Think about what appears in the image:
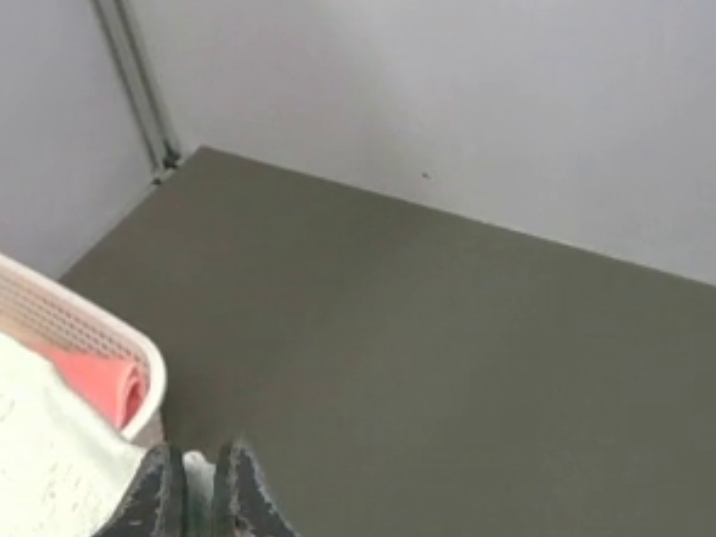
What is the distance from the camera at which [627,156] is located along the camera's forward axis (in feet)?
2.554

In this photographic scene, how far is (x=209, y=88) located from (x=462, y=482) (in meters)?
0.518

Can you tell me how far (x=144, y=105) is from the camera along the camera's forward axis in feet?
3.478

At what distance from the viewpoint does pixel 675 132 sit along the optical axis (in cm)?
74.3

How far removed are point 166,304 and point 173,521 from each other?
79.6cm

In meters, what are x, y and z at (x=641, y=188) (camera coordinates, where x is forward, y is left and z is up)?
(0.792, -0.221, 0.062)

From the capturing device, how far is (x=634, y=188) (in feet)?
2.611

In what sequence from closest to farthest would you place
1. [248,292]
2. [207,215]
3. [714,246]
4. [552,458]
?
1. [552,458]
2. [714,246]
3. [248,292]
4. [207,215]

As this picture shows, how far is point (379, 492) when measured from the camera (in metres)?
0.701

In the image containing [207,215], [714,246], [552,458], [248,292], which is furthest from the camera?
[207,215]

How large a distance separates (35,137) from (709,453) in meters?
0.692

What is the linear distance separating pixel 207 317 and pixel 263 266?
0.078m

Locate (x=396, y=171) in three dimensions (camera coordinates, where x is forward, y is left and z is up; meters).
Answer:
(0.932, -0.035, 0.092)

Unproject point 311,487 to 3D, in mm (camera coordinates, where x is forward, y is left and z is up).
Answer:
(712, 35, -165)

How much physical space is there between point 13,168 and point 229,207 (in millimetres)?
226

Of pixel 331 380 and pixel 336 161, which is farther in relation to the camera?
pixel 336 161

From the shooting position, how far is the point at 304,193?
979 mm

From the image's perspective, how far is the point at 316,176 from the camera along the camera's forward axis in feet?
3.270

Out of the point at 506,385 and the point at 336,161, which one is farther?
the point at 336,161

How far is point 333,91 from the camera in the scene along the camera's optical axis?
91.0 cm

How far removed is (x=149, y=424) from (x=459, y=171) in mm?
373

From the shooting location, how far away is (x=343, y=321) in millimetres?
837

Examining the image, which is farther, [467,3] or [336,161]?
[336,161]
